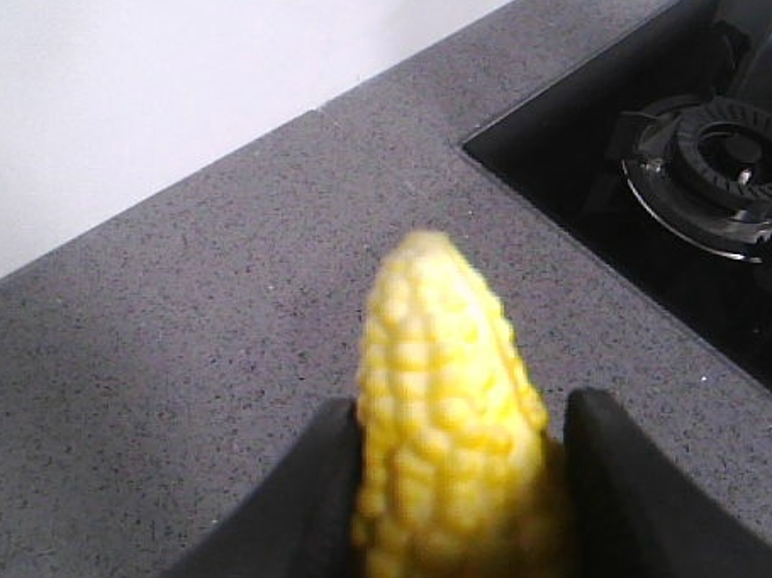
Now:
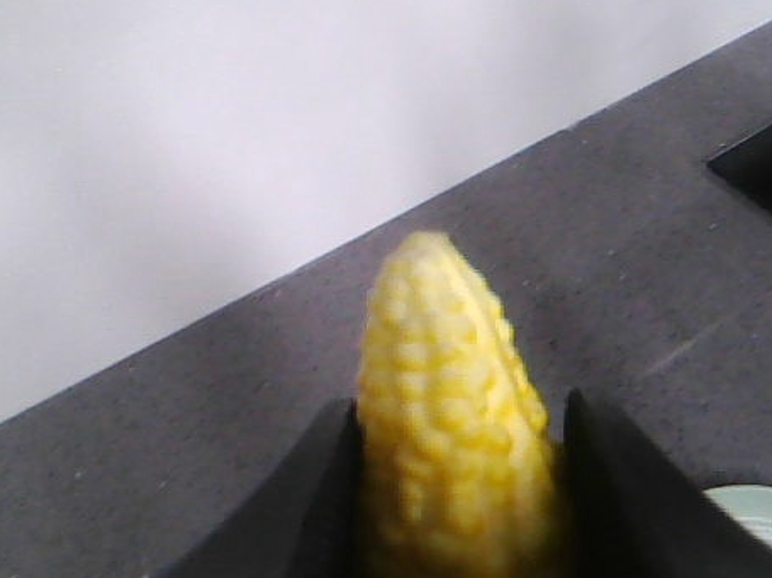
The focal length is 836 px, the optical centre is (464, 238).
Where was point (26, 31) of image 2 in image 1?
out of view
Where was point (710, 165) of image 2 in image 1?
[465, 148]
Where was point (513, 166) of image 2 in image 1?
[255, 153]
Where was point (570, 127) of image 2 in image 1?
[319, 108]
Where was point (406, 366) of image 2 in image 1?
moved
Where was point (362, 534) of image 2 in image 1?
on the gripper
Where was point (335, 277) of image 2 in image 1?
[37, 293]
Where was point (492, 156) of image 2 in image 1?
[230, 142]
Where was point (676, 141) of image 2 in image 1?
[430, 122]
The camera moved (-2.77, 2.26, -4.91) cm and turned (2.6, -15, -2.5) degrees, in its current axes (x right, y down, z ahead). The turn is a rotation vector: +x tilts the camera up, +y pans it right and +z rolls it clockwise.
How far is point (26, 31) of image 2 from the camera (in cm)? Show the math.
In image 1: out of view, so can't triangulate
Depth by eye ≈ 41.5 cm
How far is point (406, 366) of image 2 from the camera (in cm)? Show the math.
In image 1: it moved, so can't triangulate
Depth by eye ≈ 10.0 cm
